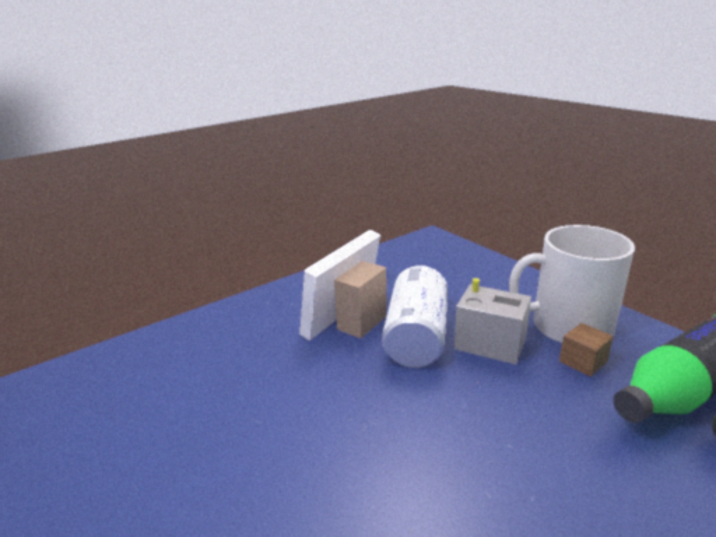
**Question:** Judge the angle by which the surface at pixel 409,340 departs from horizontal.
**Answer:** approximately 90°

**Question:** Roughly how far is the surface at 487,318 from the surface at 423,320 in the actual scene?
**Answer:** approximately 75 mm

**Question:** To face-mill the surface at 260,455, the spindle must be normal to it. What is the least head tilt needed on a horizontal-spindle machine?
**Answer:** approximately 90°

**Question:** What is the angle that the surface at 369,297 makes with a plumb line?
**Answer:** approximately 0°

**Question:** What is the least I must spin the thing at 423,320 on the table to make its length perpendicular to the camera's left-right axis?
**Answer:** approximately 12°

